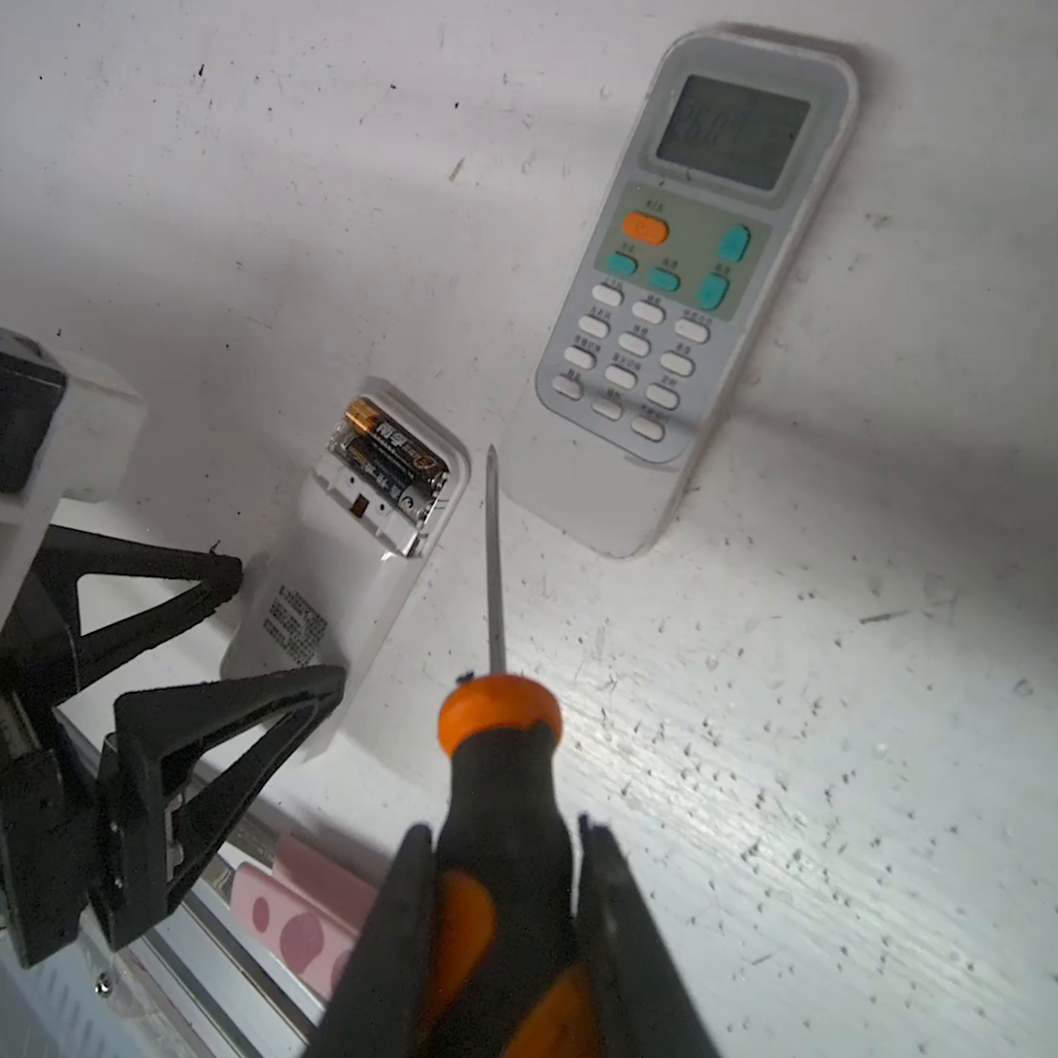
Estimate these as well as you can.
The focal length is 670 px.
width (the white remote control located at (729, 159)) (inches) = 2.1
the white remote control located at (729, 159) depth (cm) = 17.8
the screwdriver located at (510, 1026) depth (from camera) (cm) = 6.6
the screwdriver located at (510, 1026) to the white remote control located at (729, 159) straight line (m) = 0.181
